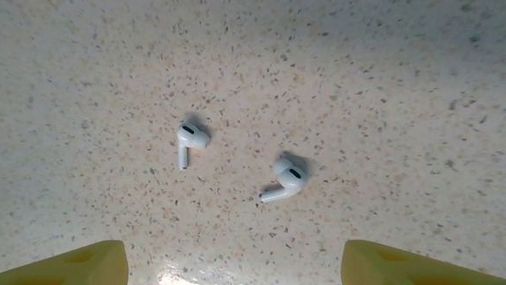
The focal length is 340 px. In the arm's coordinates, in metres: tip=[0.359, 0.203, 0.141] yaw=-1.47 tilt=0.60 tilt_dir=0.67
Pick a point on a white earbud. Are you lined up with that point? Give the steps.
White earbud: pixel (189, 136)
Where the gripper would land if lowered vertically: (303, 194)
Error right in the image ≈ -0.072 m
Error up in the image ≈ 0.036 m
Image right, in the arm's axes = (cos(yaw), sin(yaw)) = (cos(-1.47), sin(-1.47)) = (0.101, -0.995)
Image up, in the arm's axes = (-sin(yaw), cos(yaw)) = (0.995, 0.101)
Move = error right × image right + error up × image up = -0.072 × (0.101, -0.995) + 0.036 × (0.995, 0.101) = (0.029, 0.075) m
Goal = tip + move = (0.359, 0.203) + (0.029, 0.075) = (0.388, 0.278) m
Distance to move = √(0.029² + 0.075²) = 0.080 m
Lined up (within 0.02 m)? 0.080 ≥ 0.02, so no
